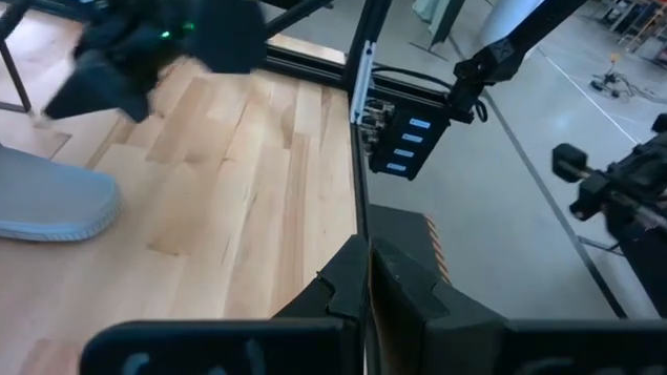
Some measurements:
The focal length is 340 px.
Could you estimate how far the spot at (x=430, y=199) is from the camera? Use centimetres. Answer: 187 centimeters
From the camera, how far is the spot at (x=589, y=288)? Use centimetres. Answer: 179 centimeters
Compare the depth of the spot at (x=122, y=123) and the spot at (x=148, y=26). Which is farther? Answer: the spot at (x=122, y=123)
